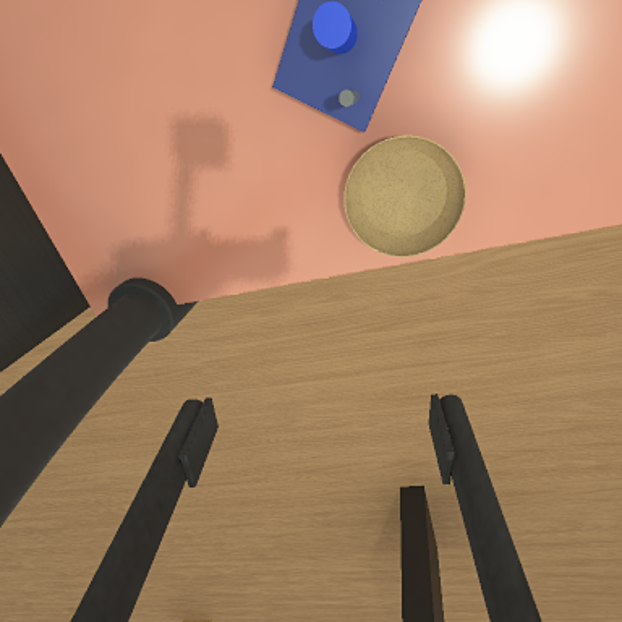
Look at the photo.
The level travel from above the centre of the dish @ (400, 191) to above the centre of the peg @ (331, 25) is 159mm.
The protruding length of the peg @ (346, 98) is 63mm.
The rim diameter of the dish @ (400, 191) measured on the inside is 122mm.
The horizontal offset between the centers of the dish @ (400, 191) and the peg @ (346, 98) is 110mm.
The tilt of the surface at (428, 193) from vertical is 90 degrees.
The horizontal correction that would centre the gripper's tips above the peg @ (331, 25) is 128mm.
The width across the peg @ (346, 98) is 12mm.
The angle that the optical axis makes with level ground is 59 degrees.
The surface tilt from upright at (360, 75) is 90 degrees.
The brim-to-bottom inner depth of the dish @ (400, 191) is 25mm.
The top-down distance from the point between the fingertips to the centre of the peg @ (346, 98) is 78mm.
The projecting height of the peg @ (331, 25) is 63mm.
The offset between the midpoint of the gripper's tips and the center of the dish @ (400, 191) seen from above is 39mm.
